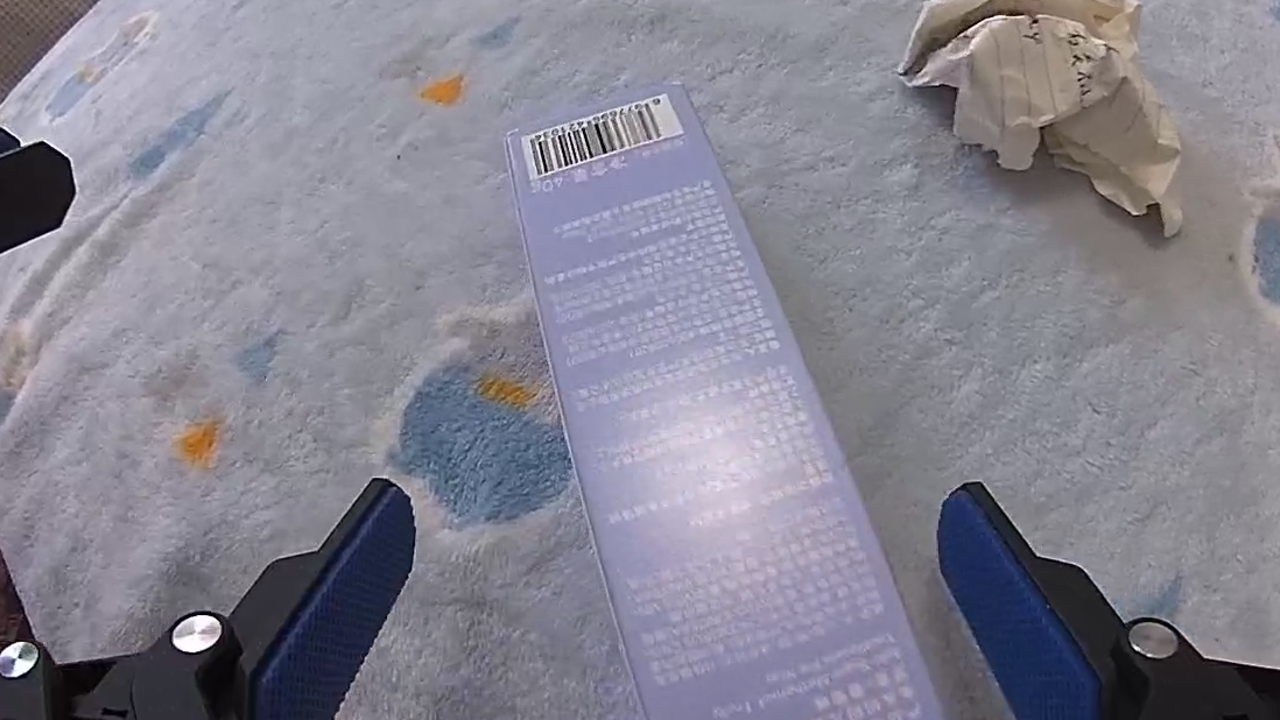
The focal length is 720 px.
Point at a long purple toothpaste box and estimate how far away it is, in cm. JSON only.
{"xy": [771, 653], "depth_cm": 9.7}
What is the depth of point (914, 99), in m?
0.194
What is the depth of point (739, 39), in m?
0.214
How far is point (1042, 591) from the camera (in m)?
0.081
